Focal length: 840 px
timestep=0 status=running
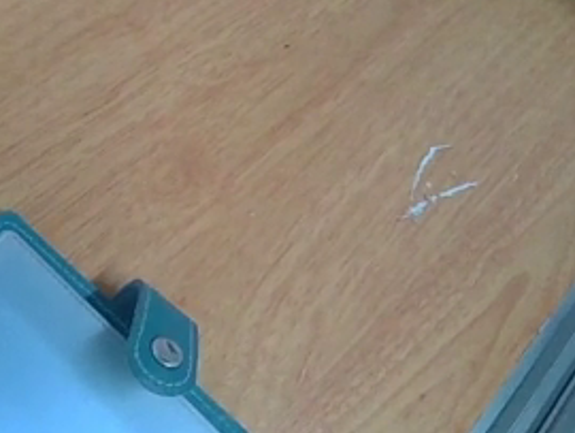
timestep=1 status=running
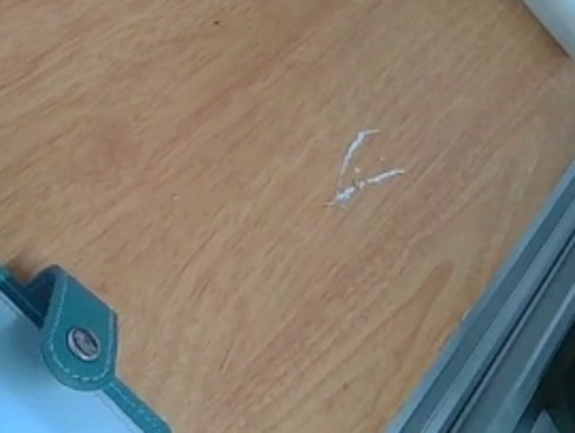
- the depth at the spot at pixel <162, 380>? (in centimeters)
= 25.4
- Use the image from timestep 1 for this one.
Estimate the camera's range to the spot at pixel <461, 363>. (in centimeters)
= 35.0
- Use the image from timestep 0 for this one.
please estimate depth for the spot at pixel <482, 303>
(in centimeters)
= 34.3
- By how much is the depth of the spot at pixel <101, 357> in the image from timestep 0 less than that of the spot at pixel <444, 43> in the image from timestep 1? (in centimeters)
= 17.9
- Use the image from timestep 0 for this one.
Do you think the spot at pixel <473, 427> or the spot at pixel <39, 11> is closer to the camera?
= spot at pixel <39, 11>
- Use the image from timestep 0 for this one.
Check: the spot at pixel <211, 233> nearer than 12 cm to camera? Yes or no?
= no
